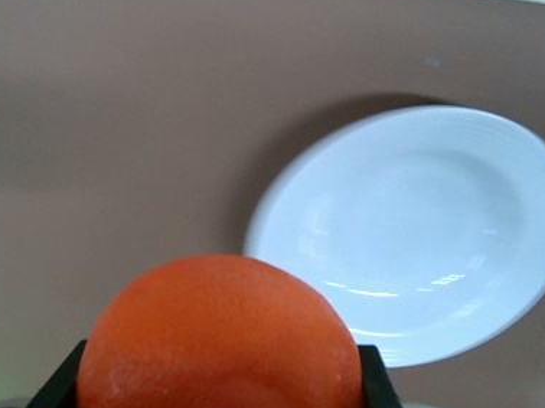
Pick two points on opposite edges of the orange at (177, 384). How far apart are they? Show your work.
Real size ≈ 6.5 cm
Opposite edges: (77, 384), (361, 384)
Size in pixels = 361 - 77 = 284 px
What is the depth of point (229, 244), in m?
0.41
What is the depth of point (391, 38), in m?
0.34
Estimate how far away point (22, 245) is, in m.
0.39
